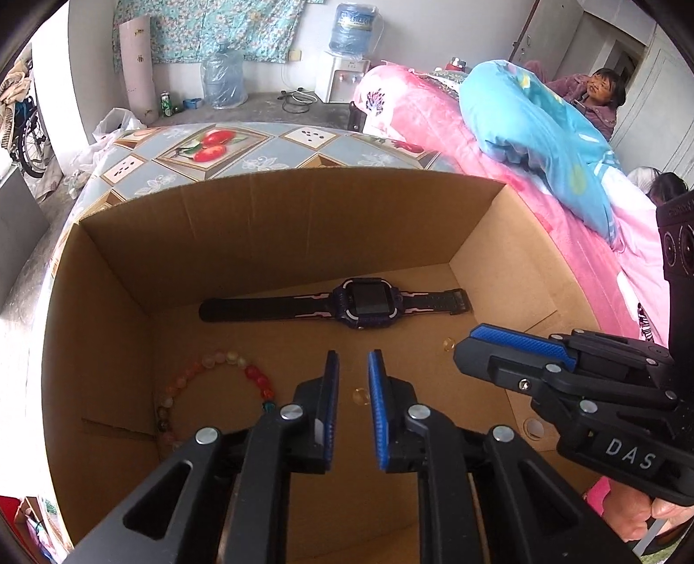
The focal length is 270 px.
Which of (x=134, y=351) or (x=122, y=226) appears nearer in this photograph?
(x=122, y=226)

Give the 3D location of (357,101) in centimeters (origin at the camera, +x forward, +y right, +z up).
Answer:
(66.7, 2.8, 52.4)

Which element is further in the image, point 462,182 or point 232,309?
point 232,309

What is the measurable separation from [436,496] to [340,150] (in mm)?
370

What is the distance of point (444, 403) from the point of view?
18.6cm

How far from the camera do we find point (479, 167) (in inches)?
14.62

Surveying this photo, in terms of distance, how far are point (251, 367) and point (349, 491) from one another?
10.8cm

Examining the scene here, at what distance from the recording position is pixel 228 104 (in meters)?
1.299

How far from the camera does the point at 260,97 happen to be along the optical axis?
1.429m

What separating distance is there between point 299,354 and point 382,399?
0.385ft

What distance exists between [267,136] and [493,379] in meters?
0.383

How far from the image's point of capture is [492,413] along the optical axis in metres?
0.186

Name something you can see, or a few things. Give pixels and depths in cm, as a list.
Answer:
- worktop (260,151): 31.3 cm

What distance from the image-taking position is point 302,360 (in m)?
0.186

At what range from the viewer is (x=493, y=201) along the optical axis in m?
0.189

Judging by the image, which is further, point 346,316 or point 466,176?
point 346,316

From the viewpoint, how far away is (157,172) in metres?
0.271

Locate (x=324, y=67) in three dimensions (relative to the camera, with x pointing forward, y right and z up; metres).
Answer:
(1.335, -0.142, 1.355)
